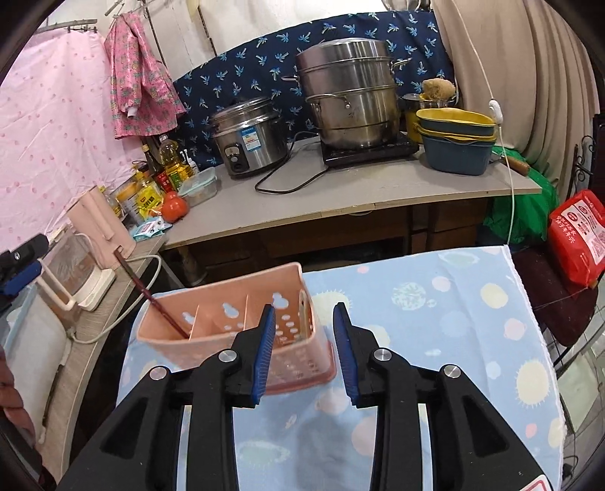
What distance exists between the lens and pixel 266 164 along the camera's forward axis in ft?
2.449

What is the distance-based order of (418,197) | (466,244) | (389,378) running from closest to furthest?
1. (389,378)
2. (418,197)
3. (466,244)

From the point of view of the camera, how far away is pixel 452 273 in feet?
1.017

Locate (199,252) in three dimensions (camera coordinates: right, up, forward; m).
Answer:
(-0.365, 0.006, 0.758)

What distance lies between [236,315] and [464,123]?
55.7 centimetres

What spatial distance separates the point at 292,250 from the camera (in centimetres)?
69.4

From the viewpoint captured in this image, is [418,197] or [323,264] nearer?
[418,197]

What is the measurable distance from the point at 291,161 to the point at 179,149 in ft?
1.547

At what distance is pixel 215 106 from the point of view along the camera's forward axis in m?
0.839

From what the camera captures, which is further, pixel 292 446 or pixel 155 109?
pixel 155 109

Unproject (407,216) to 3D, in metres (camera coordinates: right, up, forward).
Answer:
(0.295, 0.107, 0.618)

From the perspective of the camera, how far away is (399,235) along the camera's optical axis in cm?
66.0

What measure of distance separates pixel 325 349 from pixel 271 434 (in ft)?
0.420

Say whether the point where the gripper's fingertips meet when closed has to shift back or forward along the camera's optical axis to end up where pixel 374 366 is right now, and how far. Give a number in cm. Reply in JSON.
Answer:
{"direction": "back", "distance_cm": 5.8}

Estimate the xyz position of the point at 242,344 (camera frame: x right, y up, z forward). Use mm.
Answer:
(-24, -36, 86)

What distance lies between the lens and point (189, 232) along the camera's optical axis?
0.595 metres

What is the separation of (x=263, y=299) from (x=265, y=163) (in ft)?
2.056

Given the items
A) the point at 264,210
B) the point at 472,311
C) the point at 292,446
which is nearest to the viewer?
the point at 292,446

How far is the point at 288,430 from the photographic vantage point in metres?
0.215

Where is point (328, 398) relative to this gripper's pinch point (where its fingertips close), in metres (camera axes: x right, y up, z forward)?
(0.027, -0.131, 0.106)

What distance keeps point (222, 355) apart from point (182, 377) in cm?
1.9

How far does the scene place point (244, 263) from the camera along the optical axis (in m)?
0.769

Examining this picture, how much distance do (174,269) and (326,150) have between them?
63.4cm

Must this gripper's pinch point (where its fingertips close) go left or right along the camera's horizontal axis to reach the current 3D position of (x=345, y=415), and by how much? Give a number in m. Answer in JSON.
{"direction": "right", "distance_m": 0.045}

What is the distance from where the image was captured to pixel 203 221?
24.44 inches

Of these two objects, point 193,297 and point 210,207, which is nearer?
point 193,297

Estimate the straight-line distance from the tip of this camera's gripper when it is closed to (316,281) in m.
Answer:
0.251
